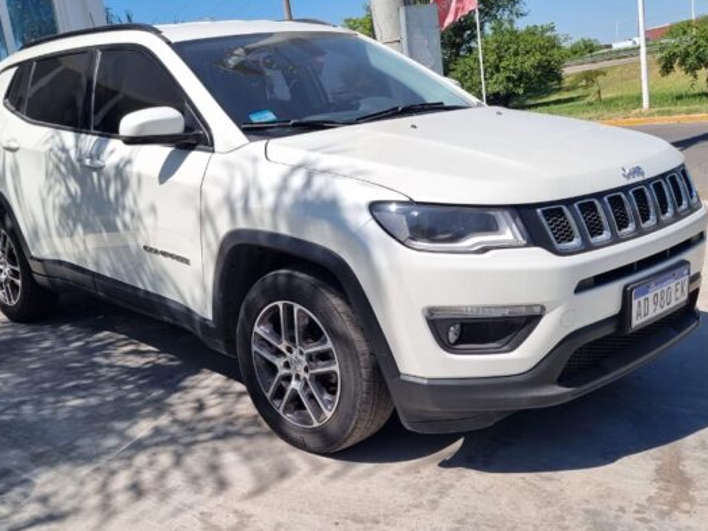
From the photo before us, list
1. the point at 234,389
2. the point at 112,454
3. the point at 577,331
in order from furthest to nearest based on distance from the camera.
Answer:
the point at 234,389, the point at 112,454, the point at 577,331

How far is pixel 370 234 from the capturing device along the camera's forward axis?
112 inches

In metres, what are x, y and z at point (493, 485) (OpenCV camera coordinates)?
(0.52, 0.82, 3.09)

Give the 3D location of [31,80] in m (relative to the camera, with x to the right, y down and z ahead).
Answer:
(-1.99, -1.14, 4.96)

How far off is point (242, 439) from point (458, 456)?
95cm

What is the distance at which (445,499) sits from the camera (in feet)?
9.89

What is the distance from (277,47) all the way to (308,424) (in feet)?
6.45

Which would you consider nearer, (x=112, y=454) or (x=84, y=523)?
(x=84, y=523)

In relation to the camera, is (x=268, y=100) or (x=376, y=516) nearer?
(x=376, y=516)

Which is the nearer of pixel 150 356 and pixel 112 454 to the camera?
pixel 112 454

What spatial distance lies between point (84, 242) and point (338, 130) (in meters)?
1.72

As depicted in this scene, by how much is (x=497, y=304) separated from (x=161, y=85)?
6.73 ft

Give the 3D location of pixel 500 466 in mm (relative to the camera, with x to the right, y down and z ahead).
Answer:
(570, 786, 3226)

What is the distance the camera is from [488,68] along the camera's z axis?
3690 centimetres

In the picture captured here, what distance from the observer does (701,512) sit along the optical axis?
2.83 meters

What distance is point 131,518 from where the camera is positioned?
301 cm

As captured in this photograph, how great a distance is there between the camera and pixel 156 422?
3.85 meters

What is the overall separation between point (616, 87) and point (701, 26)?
1091 cm

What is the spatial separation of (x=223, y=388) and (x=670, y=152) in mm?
2390

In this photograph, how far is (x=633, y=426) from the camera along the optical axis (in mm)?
3483

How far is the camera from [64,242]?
4.60 m

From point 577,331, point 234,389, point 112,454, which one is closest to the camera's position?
point 577,331

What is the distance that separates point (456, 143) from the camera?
3.26 metres
